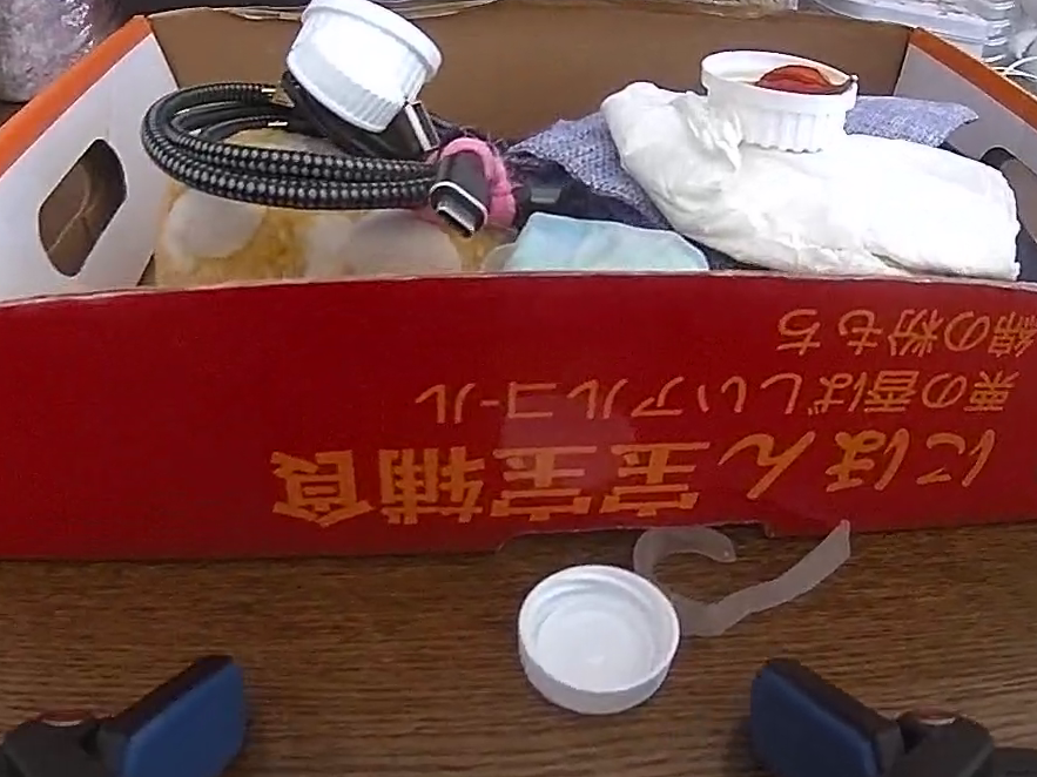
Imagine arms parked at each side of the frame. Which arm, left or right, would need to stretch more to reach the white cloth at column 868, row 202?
left

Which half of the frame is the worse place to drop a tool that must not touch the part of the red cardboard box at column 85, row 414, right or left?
left

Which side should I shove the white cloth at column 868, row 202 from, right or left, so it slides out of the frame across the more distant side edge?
right

